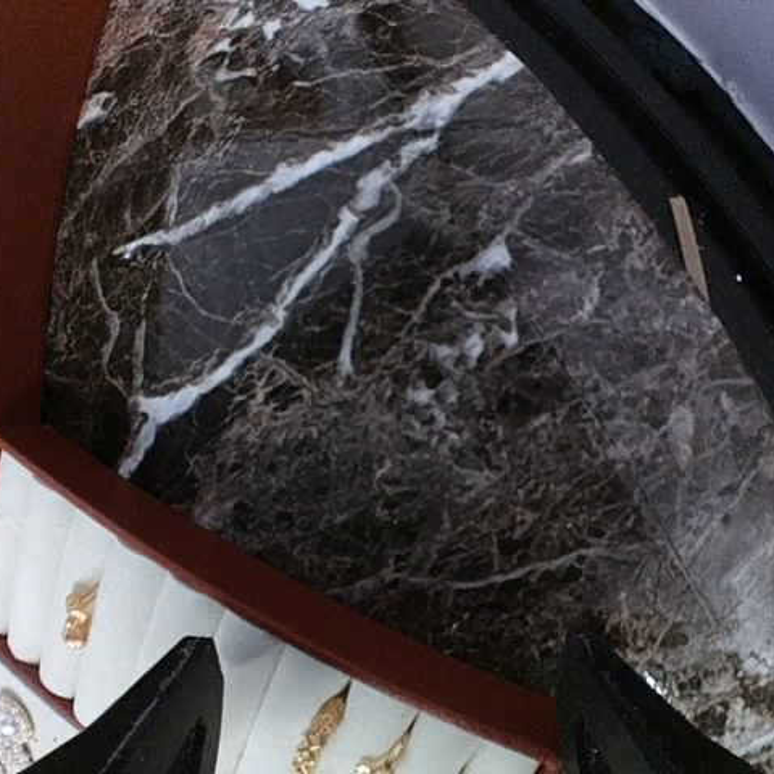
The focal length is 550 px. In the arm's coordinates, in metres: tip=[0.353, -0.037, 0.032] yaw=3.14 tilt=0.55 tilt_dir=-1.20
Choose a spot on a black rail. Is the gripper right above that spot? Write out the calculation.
Black rail: at (755, 307)
Where the gripper would land: (392, 661)
Gap right in the picture: about 0.088 m
Gap up in the picture: about 0.074 m
Picture right, in the arm's axes = (cos(yaw), sin(yaw)) = (cos(3.14), sin(3.14)) = (-1.000, 0.002)
Picture up, in the arm's axes = (-sin(yaw), cos(yaw)) = (-0.002, -1.000)
Move = gap right * picture right + gap up * picture up = 0.088 * (-1.000, 0.002) + 0.074 * (-0.002, -1.000) = (-0.088, -0.074) m
New position = tip + move = (0.353, -0.037) + (-0.088, -0.074) = (0.265, -0.111) m
Distance to move = sqrt((-0.088)^2 + (-0.074)^2) = 0.115 m
Lined up (within 0.02 m)? 0.115 >= 0.02, so no
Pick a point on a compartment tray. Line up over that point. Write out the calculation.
Compartment tray: at (273, 607)
Where the gripper would land: (392, 661)
Gap right in the picture: about -0.025 m
Gap up in the picture: about 0.009 m
Picture right, in the arm's axes = (cos(yaw), sin(yaw)) = (cos(3.14), sin(3.14)) = (-1.000, 0.002)
Picture up, in the arm's axes = (-sin(yaw), cos(yaw)) = (-0.002, -1.000)
Move = gap right * picture right + gap up * picture up = -0.025 * (-1.000, 0.002) + 0.009 * (-0.002, -1.000) = (0.025, -0.009) m
New position = tip + move = (0.353, -0.037) + (0.025, -0.009) = (0.378, -0.046) m
Distance to move = sqrt(0.025^2 + (-0.009)^2) = 0.027 m
Lined up before the move (within 0.02 m)? 0.027 >= 0.02, so no
